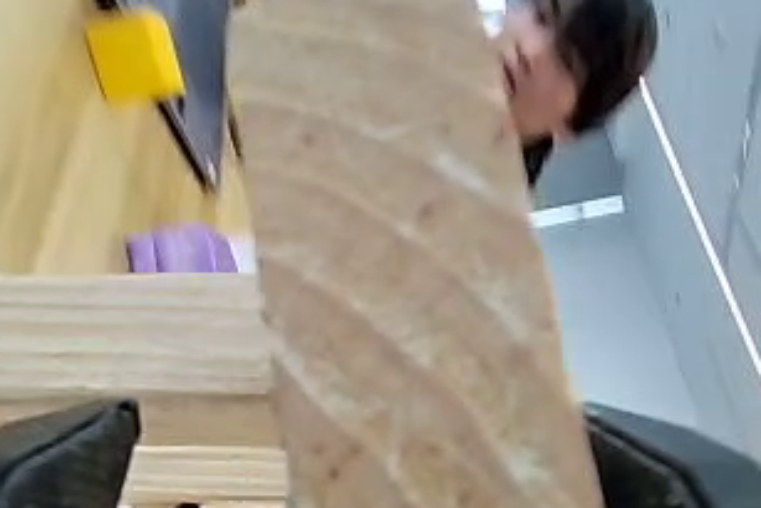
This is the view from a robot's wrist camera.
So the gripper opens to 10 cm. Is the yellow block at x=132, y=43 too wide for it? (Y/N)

N

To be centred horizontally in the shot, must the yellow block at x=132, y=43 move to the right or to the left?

Right

